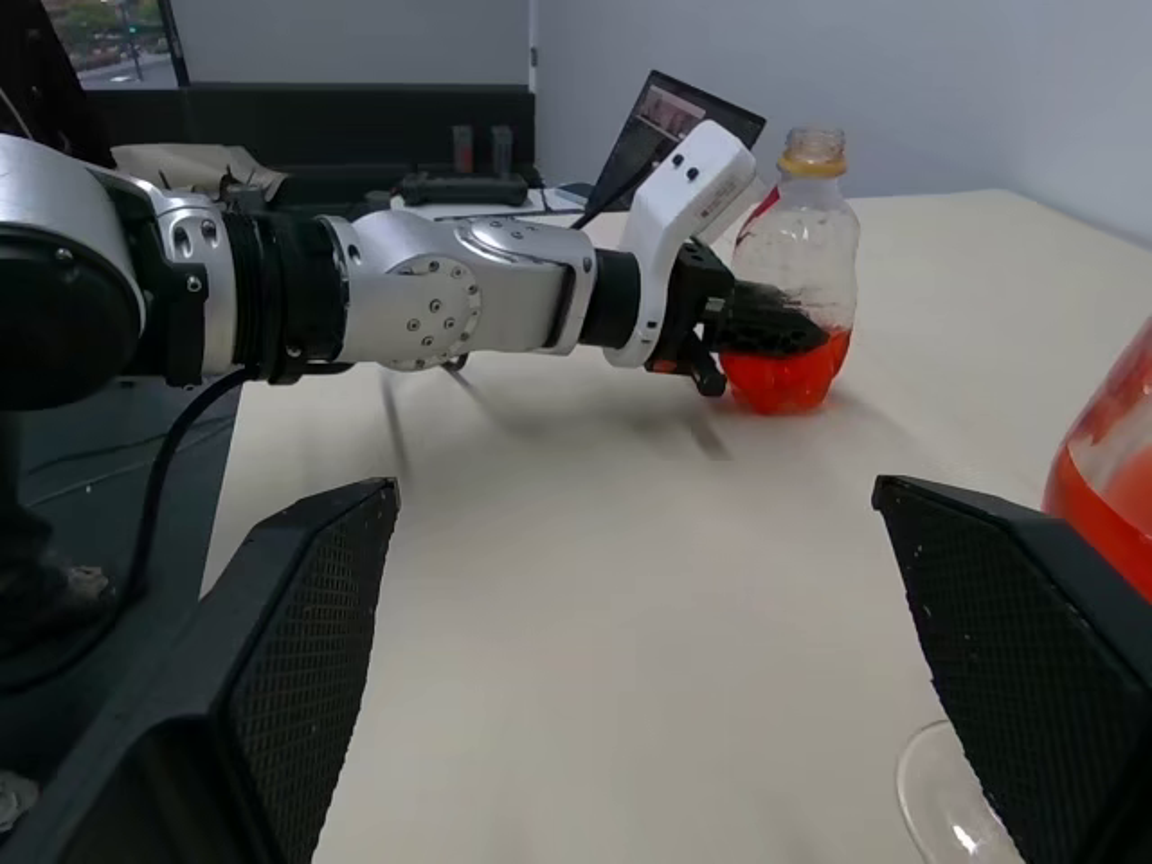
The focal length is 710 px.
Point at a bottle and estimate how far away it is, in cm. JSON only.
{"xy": [798, 243], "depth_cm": 35.4}
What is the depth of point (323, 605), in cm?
7.5
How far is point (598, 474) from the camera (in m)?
0.355
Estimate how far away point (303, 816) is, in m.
0.068
